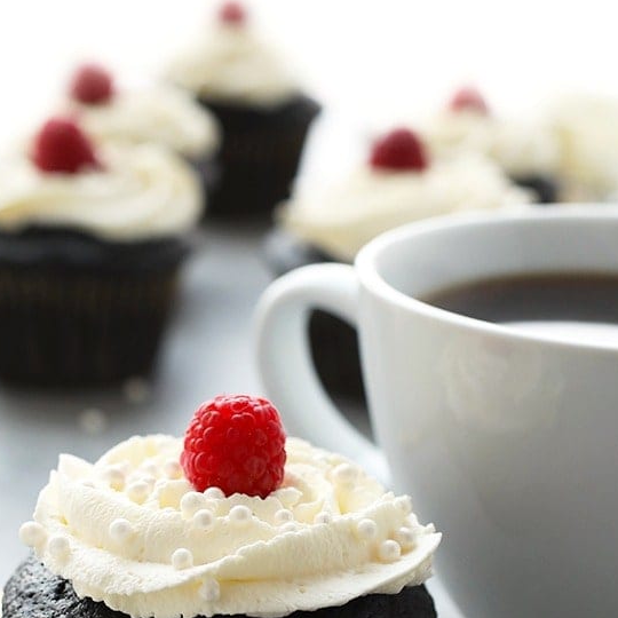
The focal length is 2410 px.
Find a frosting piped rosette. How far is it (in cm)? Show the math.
Location: (222, 536)
Endpoints: (24, 524), (435, 543)
Apparent size = √((435 − 24)² + (543 − 524)²) = 411 px
Physical size ≈ 7.0 cm
Depth = focal length × physical size / apparent size = 2410 × 7.0 / 411 = 41.0 cm
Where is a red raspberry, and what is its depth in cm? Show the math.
Location: (236, 446)
Endpoints: (183, 444), (285, 449)
Apparent size = √((285 − 183)² + (449 − 444)²) = 102 px
Physical size ≈ 1.8 cm
Depth = focal length × physical size / apparent size = 2410 × 1.8 / 102 = 42.5 cm
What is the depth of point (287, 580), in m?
0.41
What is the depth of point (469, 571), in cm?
46.0
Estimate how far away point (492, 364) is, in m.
0.43
